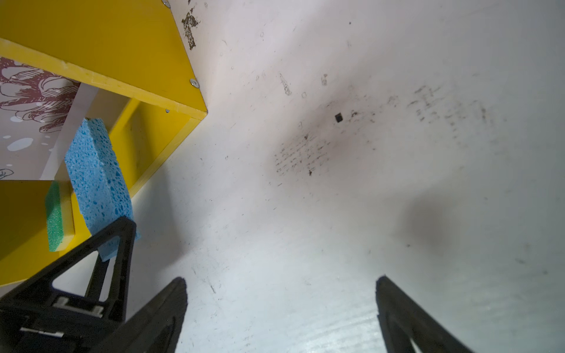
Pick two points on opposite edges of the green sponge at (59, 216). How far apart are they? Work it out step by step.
True size ≈ 12.8 cm
Edge pixels: (56, 180), (62, 249)
Size in the image = √((62 − 56)² + (249 − 180)²) = 69 px
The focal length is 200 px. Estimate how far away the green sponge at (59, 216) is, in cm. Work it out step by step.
Distance from the camera = focal length × true size / size in the image = 200 × 12.8 / 69 = 37.1 cm
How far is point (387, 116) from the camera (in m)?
0.12
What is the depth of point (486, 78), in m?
0.10
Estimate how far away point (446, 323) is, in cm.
10.6
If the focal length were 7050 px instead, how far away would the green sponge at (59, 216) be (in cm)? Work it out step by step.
Distance from the camera = focal length × true size / size in the image = 7050 × 12.8 / 69 = 1307.8 cm
